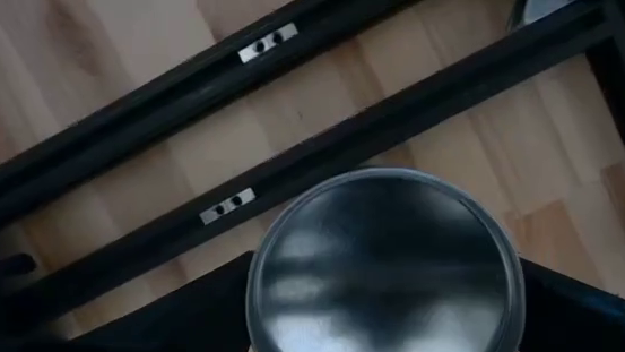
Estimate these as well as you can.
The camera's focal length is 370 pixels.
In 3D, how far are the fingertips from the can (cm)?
The gap is 2.2 centimeters.

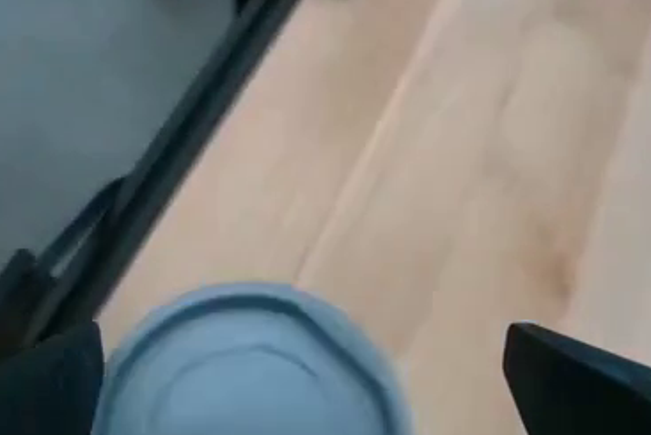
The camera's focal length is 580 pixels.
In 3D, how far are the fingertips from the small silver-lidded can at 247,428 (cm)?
The gap is 2.1 centimeters.

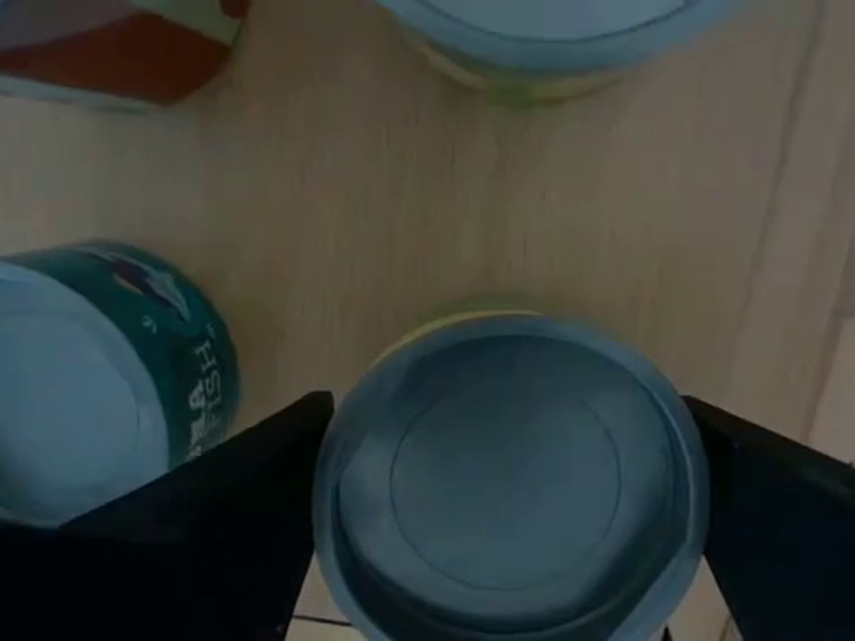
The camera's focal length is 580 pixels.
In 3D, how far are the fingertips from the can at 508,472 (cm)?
The gap is 1.3 centimeters.

